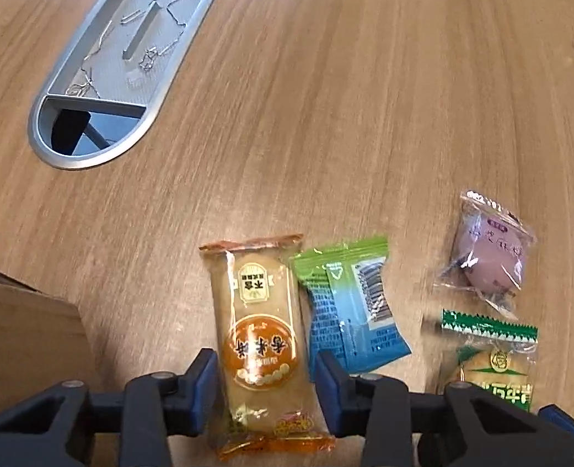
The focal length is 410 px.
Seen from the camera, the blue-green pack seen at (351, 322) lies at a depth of 0.178 meters.
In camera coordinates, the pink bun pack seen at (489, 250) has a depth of 0.191 meters.
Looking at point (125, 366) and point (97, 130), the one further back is point (97, 130).
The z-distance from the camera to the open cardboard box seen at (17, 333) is 0.106 meters.
